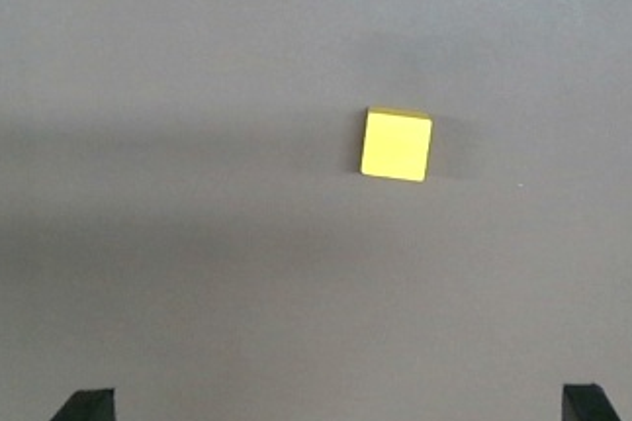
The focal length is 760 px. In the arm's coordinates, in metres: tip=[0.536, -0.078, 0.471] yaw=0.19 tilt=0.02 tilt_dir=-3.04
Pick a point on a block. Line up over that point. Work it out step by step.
Block: pixel (398, 145)
Going straight down, the gripper lands at: (383, 138)
Offset right in the image ~ 0.011 m
Offset up in the image ~ -0.005 m
Image right, in the arm's axes = (cos(yaw), sin(yaw)) = (cos(0.19), sin(0.19)) = (0.982, 0.189)
Image up, in the arm's axes = (-sin(yaw), cos(yaw)) = (-0.189, 0.982)
Move = offset right * image right + offset up * image up = 0.011 * (0.982, 0.189) + (-0.005) * (-0.189, 0.982) = (0.012, -0.003) m
New position = tip + move = (0.536, -0.078) + (0.012, -0.003) = (0.548, -0.081) m
Distance to move = sqrt(0.012**2 + (-0.003)**2) = 0.012 m
Lined up before moving (within 0.02 m)? 0.012 < 0.02, so yes
